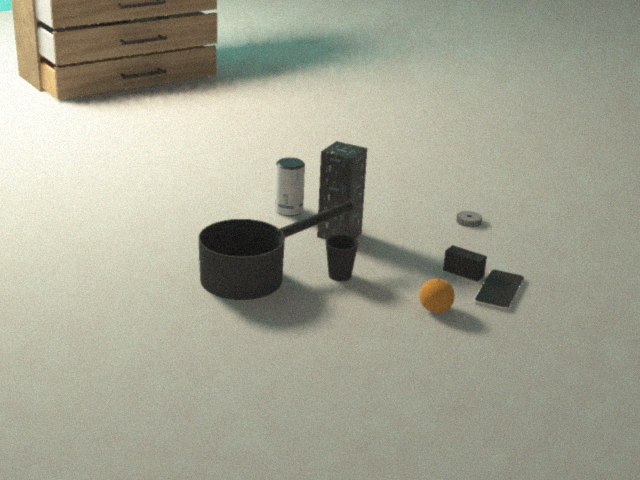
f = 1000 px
> Kindly provide the distance between the surface at column 349, row 246 and the box seen at column 342, row 188.
0.5 feet
> Kindly provide the distance between the phone seen at column 499, row 290 and the gear seen at column 469, row 219.
1.0 feet
> Kindly provide the distance between the pot seen at column 250, row 241 and the surface at column 209, row 273.
0.5 feet
> Kindly provide the distance between the surface at column 274, row 238 and the surface at column 450, row 277.
1.2 feet
> Kindly provide the distance between the surface at column 195, row 207 and the surface at column 93, row 334.
1.9 feet
> Tell me the distance from the camera to the pot seen at column 250, row 241.
6.7 feet
> Tell me the distance from the camera to the phone seen at column 499, row 290.
6.5 feet
